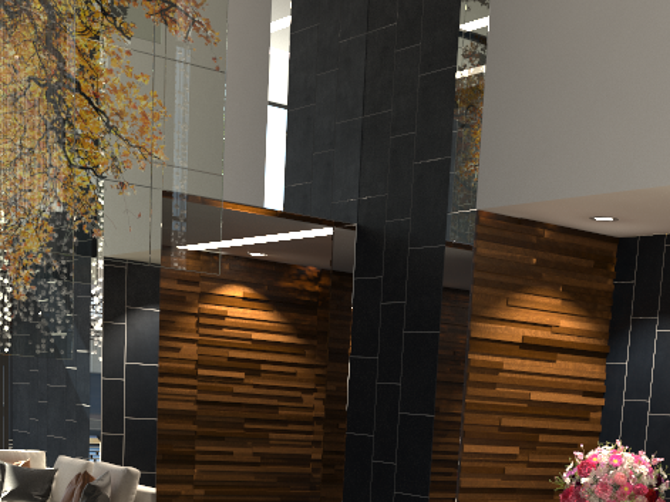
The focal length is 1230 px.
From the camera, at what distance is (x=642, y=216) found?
8058 mm

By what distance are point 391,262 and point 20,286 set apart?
2857 mm

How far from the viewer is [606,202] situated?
767 cm

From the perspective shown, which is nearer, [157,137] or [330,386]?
[157,137]

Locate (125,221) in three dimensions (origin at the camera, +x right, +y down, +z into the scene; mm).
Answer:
(-1174, -136, 7497)

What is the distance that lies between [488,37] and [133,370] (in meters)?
3.10

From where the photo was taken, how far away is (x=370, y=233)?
30.6 feet

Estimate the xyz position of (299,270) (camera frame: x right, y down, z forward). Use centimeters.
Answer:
(-35, 20, 1263)

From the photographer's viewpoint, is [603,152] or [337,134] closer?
[603,152]

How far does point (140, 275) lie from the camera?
8.51 metres

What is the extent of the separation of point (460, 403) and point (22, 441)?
9.24 ft

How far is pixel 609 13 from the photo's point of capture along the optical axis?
7.56m

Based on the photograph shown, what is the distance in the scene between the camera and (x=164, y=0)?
25.4 feet

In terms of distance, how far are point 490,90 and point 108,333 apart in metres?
2.88

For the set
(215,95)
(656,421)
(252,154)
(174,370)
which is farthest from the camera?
(174,370)

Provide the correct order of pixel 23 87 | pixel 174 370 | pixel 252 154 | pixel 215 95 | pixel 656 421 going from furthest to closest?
pixel 174 370, pixel 252 154, pixel 656 421, pixel 215 95, pixel 23 87

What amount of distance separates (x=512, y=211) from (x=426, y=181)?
79cm

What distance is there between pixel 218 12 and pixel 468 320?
2313mm

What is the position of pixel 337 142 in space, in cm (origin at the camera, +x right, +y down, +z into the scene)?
(3, -72, 943)

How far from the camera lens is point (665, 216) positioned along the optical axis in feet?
26.2

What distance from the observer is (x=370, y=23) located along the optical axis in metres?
9.60

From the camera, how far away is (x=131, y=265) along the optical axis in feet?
27.9

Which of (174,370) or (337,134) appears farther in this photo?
(174,370)
